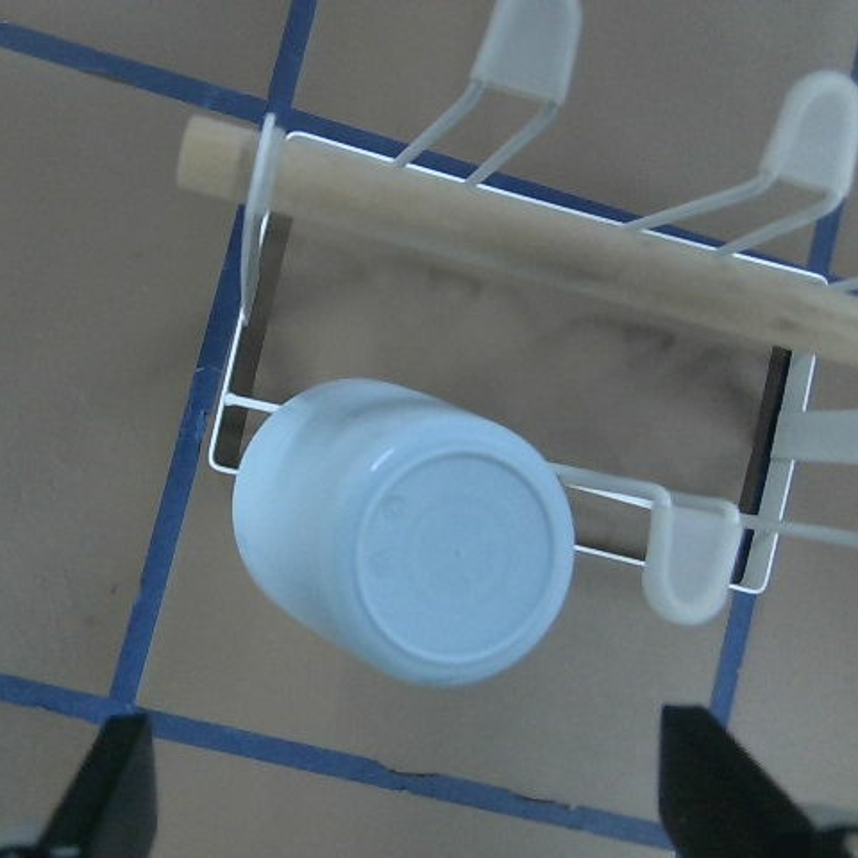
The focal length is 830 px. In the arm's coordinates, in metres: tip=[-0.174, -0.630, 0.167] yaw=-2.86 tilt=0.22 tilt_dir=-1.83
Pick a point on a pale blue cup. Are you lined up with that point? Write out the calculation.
Pale blue cup: pixel (399, 529)
Going straight down, the gripper lands at: (324, 609)
Gap right in the image: about 0.002 m
Gap up in the image: about 0.038 m
Image right, in the arm's axes = (cos(yaw), sin(yaw)) = (cos(-2.86), sin(-2.86)) = (-0.961, -0.278)
Image up, in the arm's axes = (-sin(yaw), cos(yaw)) = (0.278, -0.961)
Move = gap right * image right + gap up * image up = 0.002 * (-0.961, -0.278) + 0.038 * (0.278, -0.961) = (0.009, -0.037) m
New position = tip + move = (-0.174, -0.630) + (0.009, -0.037) = (-0.165, -0.667) m
Length of the move = sqrt(0.009^2 + (-0.037)^2) = 0.038 m
Lined up (within 0.02 m)? 0.038 >= 0.02, so no
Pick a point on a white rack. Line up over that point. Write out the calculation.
White rack: pixel (696, 569)
Going straight down, the gripper lands at: (324, 609)
Gap right in the image: about 0.067 m
Gap up in the image: about 0.027 m
Image right, in the arm's axes = (cos(yaw), sin(yaw)) = (cos(-2.86), sin(-2.86)) = (-0.961, -0.278)
Image up, in the arm's axes = (-sin(yaw), cos(yaw)) = (0.278, -0.961)
Move = gap right * image right + gap up * image up = 0.067 * (-0.961, -0.278) + 0.027 * (0.278, -0.961) = (-0.057, -0.045) m
New position = tip + move = (-0.174, -0.630) + (-0.057, -0.045) = (-0.231, -0.675) m
Length of the move = sqrt((-0.057)^2 + (-0.045)^2) = 0.073 m
Lined up before moving (within 0.02 m)? 0.073 >= 0.02, so no
